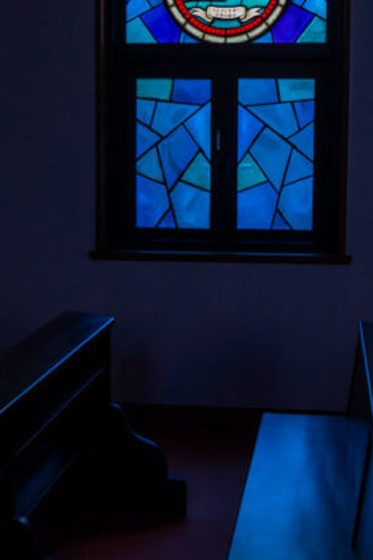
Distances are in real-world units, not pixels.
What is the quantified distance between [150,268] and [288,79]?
3.47 feet

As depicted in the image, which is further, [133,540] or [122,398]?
[122,398]

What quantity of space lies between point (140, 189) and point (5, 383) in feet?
6.06

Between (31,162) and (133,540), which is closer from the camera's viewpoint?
(133,540)

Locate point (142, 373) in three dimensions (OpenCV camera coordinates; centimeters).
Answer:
(-20, 42, 398)

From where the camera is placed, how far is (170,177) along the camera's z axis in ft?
13.0

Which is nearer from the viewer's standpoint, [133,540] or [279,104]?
[133,540]

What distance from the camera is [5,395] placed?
2221 mm

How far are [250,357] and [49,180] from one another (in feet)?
3.98

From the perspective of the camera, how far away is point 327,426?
2.73 m

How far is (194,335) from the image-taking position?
3937 mm

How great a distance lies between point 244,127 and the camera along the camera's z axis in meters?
3.87

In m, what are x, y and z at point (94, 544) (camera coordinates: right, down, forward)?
(-0.28, 0.81, 2.75)

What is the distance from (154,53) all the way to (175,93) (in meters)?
0.20

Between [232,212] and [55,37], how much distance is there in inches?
44.4

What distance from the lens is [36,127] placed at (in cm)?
390

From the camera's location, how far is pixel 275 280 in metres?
3.85

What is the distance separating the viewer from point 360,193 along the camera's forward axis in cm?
376

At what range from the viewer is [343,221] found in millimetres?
3785

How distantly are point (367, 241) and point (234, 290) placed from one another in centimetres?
63

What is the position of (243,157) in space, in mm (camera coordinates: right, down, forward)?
(261, -560, 3890)
